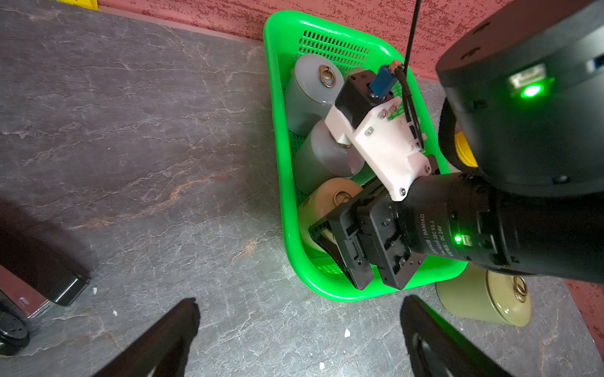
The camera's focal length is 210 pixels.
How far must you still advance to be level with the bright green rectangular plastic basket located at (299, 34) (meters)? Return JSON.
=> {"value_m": 0.338}
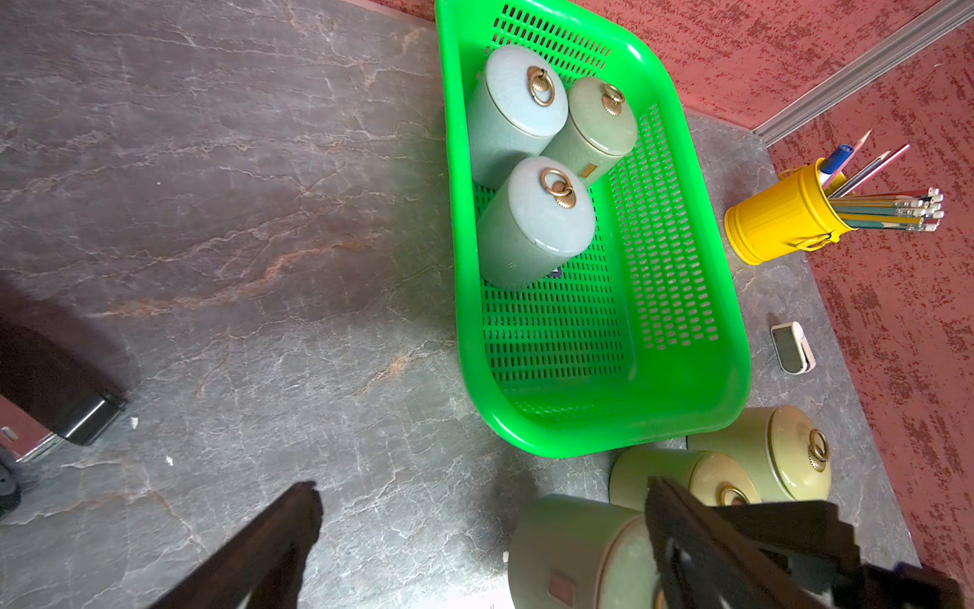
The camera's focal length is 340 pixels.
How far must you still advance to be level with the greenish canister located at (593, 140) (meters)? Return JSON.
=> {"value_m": 0.272}
